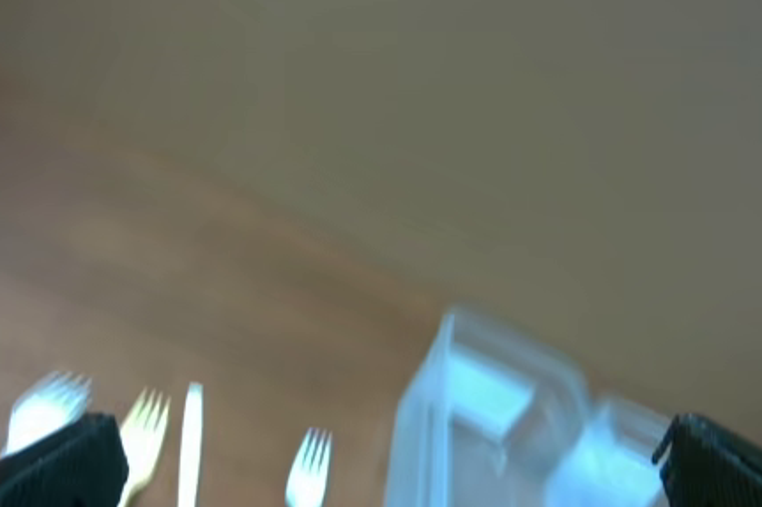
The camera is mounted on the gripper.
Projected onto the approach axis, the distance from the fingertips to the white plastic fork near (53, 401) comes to nineteen centimetres.
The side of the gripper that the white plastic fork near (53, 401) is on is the left.
